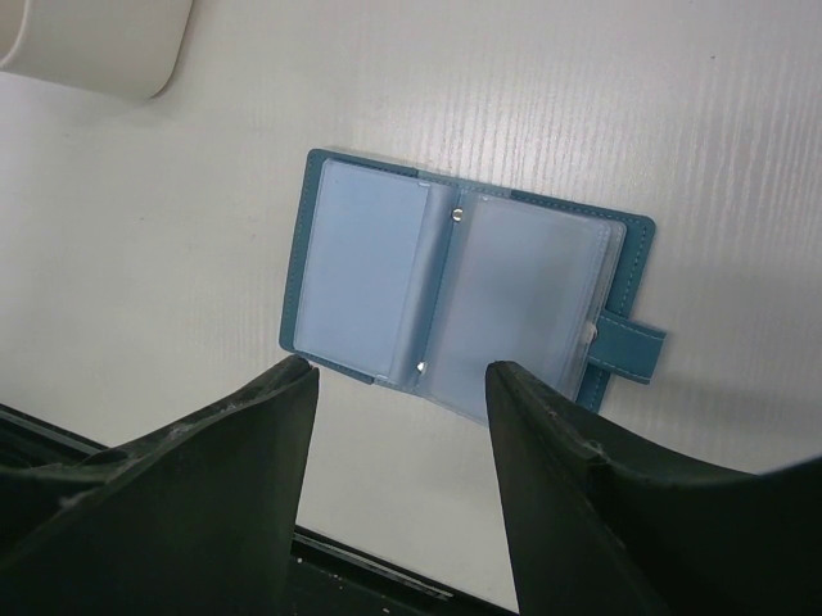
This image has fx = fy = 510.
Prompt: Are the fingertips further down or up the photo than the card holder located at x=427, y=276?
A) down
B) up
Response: A

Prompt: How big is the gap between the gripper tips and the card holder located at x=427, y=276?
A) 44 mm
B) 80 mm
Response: B

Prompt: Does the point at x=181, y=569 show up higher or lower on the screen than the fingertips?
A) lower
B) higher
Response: A

